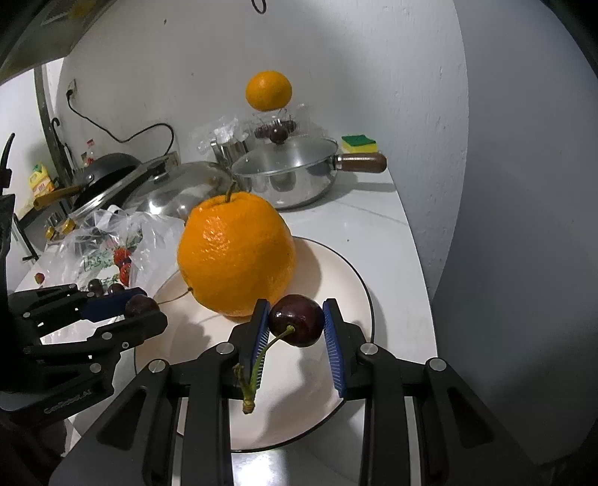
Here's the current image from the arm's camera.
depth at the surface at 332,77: 0.444 m.
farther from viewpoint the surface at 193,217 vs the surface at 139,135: The surface at 139,135.
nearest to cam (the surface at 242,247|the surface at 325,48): The surface at 242,247.
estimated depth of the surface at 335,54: 0.403 m.
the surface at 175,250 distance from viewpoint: 0.218 m.
